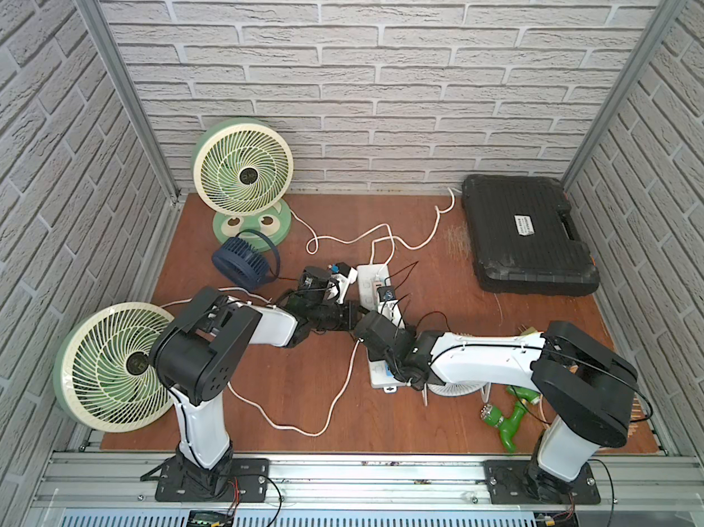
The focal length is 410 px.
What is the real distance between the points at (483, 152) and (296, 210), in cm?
56.0
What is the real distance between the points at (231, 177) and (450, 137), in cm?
59.5
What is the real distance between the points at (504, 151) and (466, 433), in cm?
74.9
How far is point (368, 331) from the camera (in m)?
0.689
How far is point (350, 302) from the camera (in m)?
0.844
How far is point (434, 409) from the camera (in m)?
0.845
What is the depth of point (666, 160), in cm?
85.8
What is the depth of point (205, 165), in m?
0.889
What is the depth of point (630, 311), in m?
0.970
